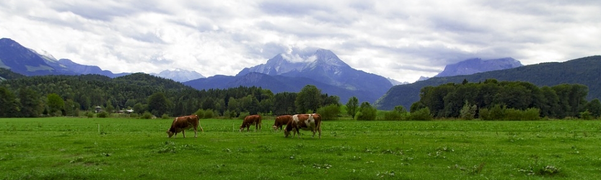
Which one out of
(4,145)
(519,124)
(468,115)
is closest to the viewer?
(4,145)

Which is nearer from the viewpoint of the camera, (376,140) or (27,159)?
(27,159)

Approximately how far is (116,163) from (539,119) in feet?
269

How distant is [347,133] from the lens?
113 feet

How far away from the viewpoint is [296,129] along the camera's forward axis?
29907mm

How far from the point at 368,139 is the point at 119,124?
5618 centimetres

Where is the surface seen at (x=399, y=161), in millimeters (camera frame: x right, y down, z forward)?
(4874, 3517, 16952)

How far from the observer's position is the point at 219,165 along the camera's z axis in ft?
51.9

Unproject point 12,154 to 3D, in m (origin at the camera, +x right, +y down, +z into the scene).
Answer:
(-16.15, 3.64, 19.12)

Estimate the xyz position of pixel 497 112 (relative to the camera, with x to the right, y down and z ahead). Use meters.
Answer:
(43.50, 5.06, 75.87)

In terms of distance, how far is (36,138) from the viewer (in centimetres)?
2986

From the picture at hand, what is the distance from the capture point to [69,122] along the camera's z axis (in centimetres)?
7685

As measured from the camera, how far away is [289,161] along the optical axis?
17.2 meters

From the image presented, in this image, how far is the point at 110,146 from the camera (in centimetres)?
2301

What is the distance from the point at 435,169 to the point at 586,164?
6.72m

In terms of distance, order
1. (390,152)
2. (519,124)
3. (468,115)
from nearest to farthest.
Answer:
(390,152) → (519,124) → (468,115)

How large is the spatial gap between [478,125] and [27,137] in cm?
5399

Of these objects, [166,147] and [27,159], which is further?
[166,147]

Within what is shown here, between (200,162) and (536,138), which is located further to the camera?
(536,138)

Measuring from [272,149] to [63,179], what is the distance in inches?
419

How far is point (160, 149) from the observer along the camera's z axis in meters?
20.7

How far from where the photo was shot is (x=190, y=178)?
45.2 feet

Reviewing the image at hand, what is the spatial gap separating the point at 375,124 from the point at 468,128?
765 inches
